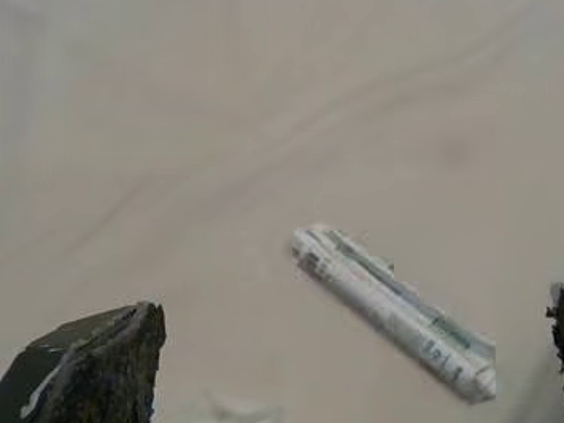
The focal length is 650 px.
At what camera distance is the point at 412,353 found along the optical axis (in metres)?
0.36

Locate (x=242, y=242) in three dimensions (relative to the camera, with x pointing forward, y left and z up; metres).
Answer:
(0.428, 0.026, -0.021)

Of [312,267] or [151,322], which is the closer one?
[151,322]

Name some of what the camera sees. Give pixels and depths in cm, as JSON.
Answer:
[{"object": "rolled paper wrapper", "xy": [393, 310], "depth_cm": 37.5}]

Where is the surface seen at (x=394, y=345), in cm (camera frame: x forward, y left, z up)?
(36.7, -6.4, -7.6)

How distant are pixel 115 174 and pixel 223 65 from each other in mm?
131

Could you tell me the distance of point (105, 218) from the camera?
0.46 m

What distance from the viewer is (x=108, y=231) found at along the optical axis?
0.46 metres

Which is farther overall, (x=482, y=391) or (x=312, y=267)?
(x=312, y=267)

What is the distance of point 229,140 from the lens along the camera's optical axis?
488mm

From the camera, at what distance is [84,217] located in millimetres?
467

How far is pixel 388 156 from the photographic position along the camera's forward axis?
45.4cm

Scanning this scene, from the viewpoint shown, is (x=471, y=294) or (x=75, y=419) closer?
(x=75, y=419)

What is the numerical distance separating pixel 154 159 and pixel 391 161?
173 mm

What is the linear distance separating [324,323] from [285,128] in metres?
0.17

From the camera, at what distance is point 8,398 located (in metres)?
0.07

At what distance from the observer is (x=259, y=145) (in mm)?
480

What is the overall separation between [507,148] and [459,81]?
0.240 feet
